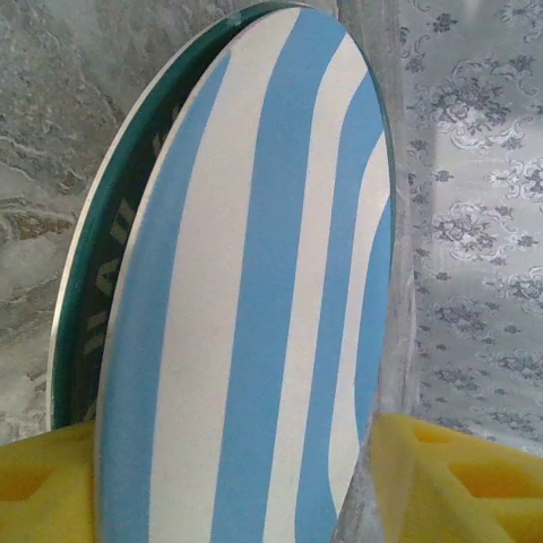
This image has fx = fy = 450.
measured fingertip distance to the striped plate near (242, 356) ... 0.018 m
